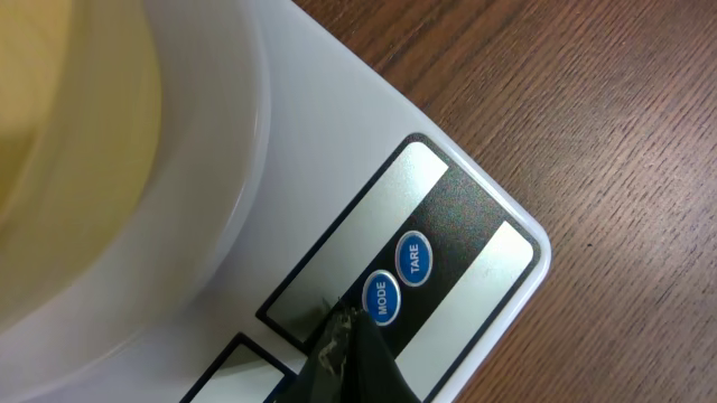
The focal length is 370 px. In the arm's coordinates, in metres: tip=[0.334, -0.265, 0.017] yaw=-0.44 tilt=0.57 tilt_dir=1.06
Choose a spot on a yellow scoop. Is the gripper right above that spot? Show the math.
Yellow scoop: at (81, 95)
Going straight down, the gripper lands at: (352, 312)
Error right in the image ≈ -0.065 m
Error up in the image ≈ 0.056 m
Image right, in the arm's axes = (cos(yaw), sin(yaw)) = (cos(-0.44), sin(-0.44)) = (0.905, -0.426)
Image up, in the arm's axes = (-sin(yaw), cos(yaw)) = (0.426, 0.905)
Move = error right * image right + error up * image up = -0.065 * (0.905, -0.426) + 0.056 * (0.426, 0.905) = (-0.035, 0.078) m
Goal = tip + move = (0.334, -0.265) + (-0.035, 0.078) = (0.299, -0.187) m
Distance to move = sqrt((-0.035)^2 + 0.078^2) = 0.085 m
Lined up (within 0.02 m)? 0.085 >= 0.02, so no
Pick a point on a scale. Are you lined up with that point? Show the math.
Scale: at (387, 231)
Going straight down, the gripper lands at: (352, 312)
Error right in the image ≈ 0.009 m
Error up in the image ≈ 0.026 m
Image right, in the arm's axes = (cos(yaw), sin(yaw)) = (cos(-0.44), sin(-0.44)) = (0.905, -0.426)
Image up, in the arm's axes = (-sin(yaw), cos(yaw)) = (0.426, 0.905)
Move = error right * image right + error up * image up = 0.009 * (0.905, -0.426) + 0.026 * (0.426, 0.905) = (0.019, 0.020) m
Goal = tip + move = (0.334, -0.265) + (0.019, 0.020) = (0.353, -0.245) m
Distance to move = sqrt(0.019^2 + 0.020^2) = 0.028 m
Lined up (within 0.02 m)? 0.028 >= 0.02, so no
